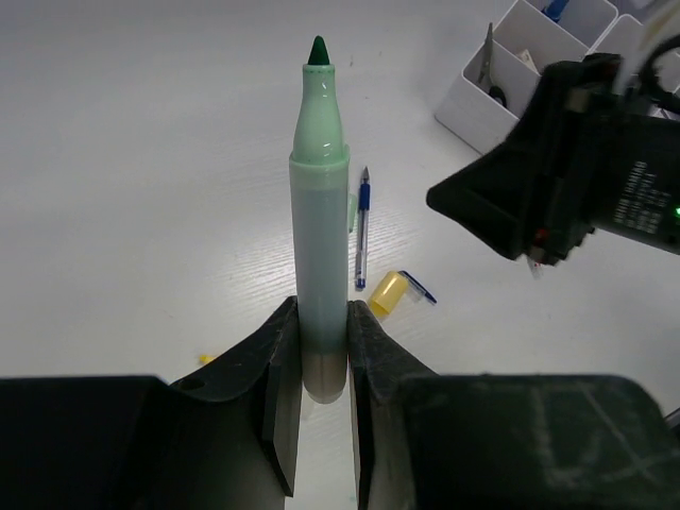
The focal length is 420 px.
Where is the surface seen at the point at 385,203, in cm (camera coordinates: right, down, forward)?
(4.5, -6.1, 44.2)

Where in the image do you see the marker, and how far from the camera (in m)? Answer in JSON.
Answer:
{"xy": [320, 213], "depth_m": 0.098}

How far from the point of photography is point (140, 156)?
0.393 metres

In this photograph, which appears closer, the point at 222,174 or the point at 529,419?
the point at 529,419

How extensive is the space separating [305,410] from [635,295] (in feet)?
1.723

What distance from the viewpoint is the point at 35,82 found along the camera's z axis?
1.289ft

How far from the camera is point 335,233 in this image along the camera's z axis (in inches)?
3.99

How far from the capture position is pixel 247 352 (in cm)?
9.4

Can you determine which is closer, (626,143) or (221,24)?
(626,143)

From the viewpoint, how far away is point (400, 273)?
0.416m

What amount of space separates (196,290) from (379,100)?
0.993ft

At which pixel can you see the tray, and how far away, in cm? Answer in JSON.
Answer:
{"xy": [464, 101], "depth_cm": 45.3}

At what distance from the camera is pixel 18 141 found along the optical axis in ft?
1.214

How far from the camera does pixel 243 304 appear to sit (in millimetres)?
370

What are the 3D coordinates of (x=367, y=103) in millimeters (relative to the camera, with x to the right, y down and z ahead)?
(28, -183, 482)

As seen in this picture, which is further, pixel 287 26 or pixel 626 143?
pixel 287 26

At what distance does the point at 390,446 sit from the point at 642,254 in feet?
1.973

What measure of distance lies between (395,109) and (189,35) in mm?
244

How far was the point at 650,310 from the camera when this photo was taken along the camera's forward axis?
480 millimetres
